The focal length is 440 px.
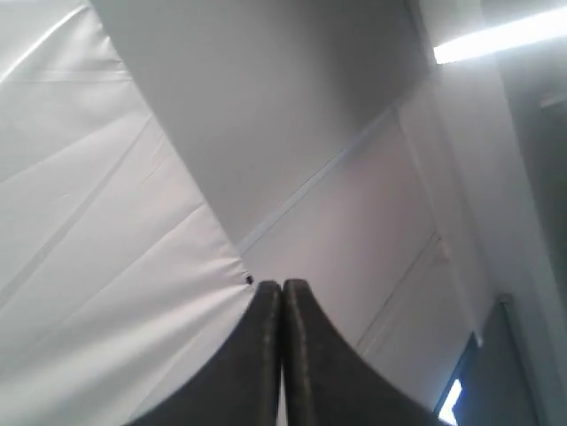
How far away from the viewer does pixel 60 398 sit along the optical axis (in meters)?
0.778

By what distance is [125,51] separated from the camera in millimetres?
1012

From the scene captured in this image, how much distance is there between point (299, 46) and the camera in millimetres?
1423

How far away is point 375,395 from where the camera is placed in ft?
0.214

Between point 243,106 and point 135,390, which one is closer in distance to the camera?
point 135,390

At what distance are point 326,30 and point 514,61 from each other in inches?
31.91

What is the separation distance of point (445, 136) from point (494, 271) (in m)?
0.772

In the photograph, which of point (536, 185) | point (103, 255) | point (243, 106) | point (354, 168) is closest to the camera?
point (103, 255)

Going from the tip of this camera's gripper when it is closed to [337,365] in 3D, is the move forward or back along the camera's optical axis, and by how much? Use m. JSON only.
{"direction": "back", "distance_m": 0.045}

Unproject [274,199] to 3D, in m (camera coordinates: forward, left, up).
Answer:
(1.324, 0.024, -0.015)

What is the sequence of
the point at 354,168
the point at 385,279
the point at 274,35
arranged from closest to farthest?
the point at 274,35, the point at 354,168, the point at 385,279

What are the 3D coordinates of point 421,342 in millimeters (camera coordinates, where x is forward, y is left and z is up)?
(1903, -603, -638)

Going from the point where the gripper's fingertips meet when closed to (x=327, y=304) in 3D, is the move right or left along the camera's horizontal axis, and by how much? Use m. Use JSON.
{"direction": "right", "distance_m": 0.156}

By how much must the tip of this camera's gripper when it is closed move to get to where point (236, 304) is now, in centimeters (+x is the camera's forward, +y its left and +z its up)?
(90.1, 10.7, -22.6)

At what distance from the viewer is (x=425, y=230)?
6.451 ft

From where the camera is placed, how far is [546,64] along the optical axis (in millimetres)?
1781

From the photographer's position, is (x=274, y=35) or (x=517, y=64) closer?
(x=274, y=35)

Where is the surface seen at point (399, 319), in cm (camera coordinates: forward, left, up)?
(179.3, -47.9, -50.9)

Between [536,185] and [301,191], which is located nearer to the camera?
[301,191]

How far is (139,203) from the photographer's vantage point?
0.884 meters

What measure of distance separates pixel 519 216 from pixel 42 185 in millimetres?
1949

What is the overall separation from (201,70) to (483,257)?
183.4cm

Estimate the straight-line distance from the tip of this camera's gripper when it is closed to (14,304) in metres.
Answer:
0.777

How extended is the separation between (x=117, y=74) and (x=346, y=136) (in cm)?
89.8

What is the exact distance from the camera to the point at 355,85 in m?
1.621

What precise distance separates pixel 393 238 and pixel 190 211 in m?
1.073

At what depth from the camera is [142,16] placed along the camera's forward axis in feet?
3.437
